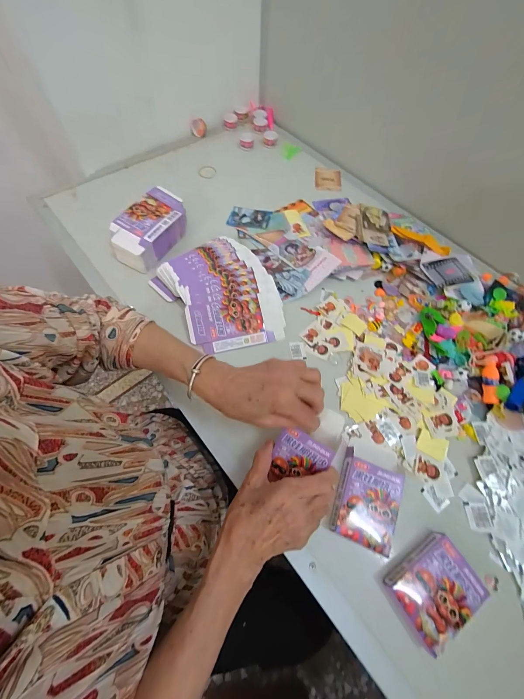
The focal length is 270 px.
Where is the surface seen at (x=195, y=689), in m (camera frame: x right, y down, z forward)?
(-0.058, 0.297, 0.236)

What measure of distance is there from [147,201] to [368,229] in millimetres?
426

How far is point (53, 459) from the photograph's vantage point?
7.73 inches

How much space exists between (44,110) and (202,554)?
905 mm

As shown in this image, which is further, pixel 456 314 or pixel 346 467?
pixel 456 314

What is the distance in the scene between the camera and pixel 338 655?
0.754 metres

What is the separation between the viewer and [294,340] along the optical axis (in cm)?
45.1

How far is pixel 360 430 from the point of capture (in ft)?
1.262

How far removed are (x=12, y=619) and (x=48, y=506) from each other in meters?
0.056

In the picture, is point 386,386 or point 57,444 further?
point 386,386

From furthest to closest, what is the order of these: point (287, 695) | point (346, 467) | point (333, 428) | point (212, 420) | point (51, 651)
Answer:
1. point (287, 695)
2. point (212, 420)
3. point (346, 467)
4. point (333, 428)
5. point (51, 651)

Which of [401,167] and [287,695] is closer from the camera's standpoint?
[401,167]

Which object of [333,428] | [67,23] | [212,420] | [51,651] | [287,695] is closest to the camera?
[51,651]

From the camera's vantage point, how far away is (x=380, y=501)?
32.9cm

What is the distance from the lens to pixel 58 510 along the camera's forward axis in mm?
183

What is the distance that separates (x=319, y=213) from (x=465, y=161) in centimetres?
28.5

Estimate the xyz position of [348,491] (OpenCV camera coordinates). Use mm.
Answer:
(106, 175, 332)

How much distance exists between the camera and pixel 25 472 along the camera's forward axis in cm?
17.9

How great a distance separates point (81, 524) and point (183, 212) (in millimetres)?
487

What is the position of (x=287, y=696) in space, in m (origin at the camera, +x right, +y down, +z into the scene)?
(0.064, 0.855, 0.666)

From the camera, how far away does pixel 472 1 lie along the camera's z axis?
0.315 metres

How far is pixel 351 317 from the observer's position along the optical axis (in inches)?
18.46

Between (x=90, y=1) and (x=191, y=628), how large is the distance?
2.733 ft
